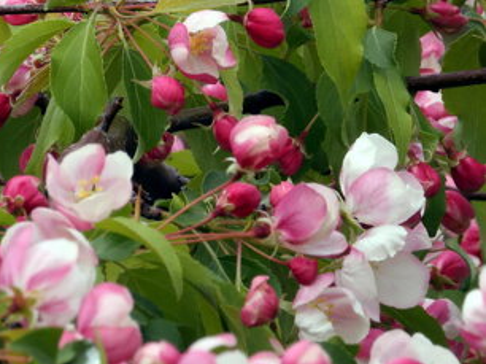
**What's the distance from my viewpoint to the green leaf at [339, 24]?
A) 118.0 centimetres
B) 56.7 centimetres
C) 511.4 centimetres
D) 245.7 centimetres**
A) 118.0 centimetres

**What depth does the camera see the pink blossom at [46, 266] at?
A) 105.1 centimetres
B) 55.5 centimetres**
A) 105.1 centimetres

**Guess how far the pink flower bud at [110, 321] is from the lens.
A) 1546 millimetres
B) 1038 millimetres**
B) 1038 millimetres

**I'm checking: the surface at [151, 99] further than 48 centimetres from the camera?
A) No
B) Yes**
B) Yes

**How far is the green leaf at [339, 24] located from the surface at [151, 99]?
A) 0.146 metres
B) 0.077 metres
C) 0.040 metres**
B) 0.077 metres

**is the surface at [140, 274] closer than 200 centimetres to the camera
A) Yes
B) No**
A) Yes

